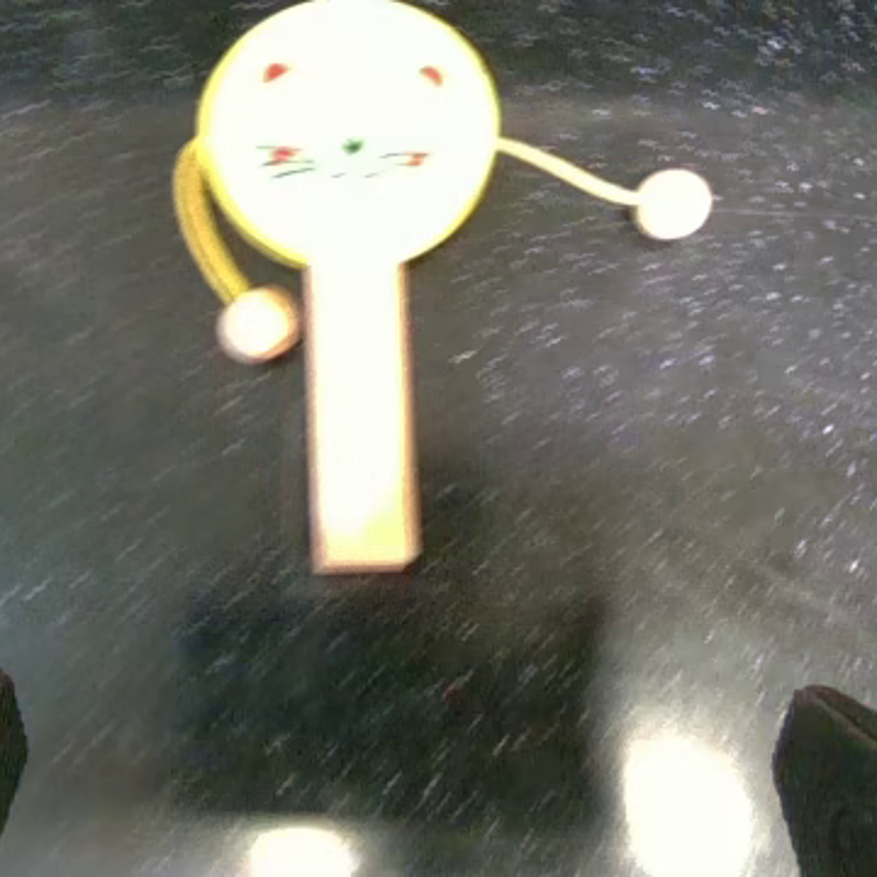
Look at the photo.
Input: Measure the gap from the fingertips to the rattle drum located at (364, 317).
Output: About 6.2 centimeters
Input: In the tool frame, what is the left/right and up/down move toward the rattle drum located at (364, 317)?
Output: Left 0.7 centimeters; up 3.0 centimeters
